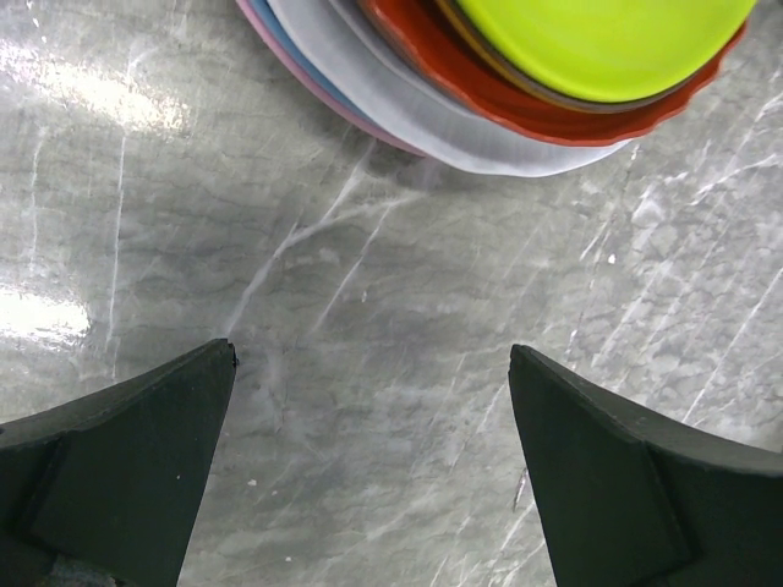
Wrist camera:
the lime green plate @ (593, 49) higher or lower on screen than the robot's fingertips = higher
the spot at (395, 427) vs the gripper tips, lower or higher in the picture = lower
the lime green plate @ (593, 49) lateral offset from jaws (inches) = 2.4 right
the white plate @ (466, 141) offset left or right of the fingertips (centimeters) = 2.9 right
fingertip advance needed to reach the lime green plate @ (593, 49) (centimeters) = 5.1
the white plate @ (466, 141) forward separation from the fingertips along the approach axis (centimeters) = 5.1
